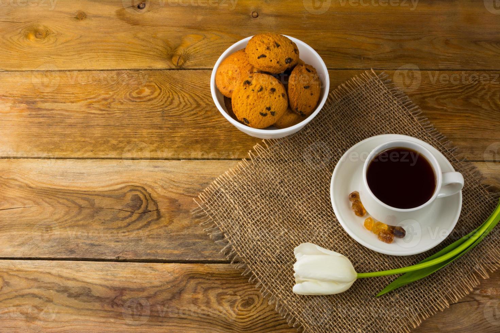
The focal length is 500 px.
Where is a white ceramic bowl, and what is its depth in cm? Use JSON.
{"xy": [272, 129], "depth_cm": 56.4}
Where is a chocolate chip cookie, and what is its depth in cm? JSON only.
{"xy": [259, 100], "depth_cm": 52.9}
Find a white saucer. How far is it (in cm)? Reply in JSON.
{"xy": [415, 230], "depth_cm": 54.4}
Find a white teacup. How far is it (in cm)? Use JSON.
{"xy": [415, 212], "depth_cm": 49.7}
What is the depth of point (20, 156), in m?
0.654
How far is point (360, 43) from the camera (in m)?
0.674
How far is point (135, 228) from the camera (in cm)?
61.8
